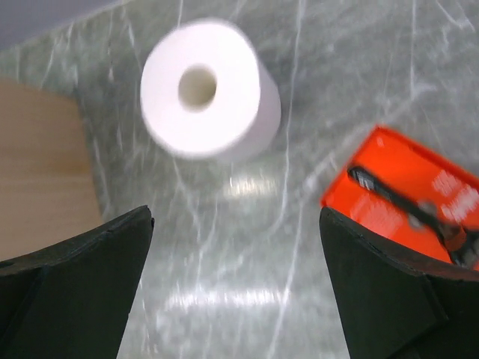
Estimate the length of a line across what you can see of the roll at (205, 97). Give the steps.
Physical size: about 10.9 cm
Opposite edges: (150, 132), (261, 63)
Size in pixels = sqrt((261 - 150)^2 + (132 - 63)^2) = 131 px
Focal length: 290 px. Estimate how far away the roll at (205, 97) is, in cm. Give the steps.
Depth = focal length * physical size / size in pixels = 290 * 10.9 / 131 = 24.1 cm
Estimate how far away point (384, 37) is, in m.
0.292
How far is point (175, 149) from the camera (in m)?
0.246
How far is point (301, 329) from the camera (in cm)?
31.6
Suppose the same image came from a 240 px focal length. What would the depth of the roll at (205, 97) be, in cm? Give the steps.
Depth = focal length * physical size / size in pixels = 240 * 10.9 / 131 = 20.0 cm
